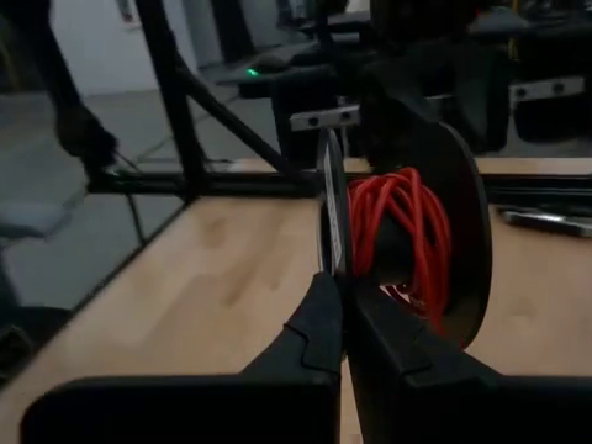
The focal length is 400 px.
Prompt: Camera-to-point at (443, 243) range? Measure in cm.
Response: 12.8

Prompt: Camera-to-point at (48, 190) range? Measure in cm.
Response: 287.2

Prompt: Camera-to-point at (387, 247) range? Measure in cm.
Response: 12.4

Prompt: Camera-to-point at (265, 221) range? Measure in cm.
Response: 67.9

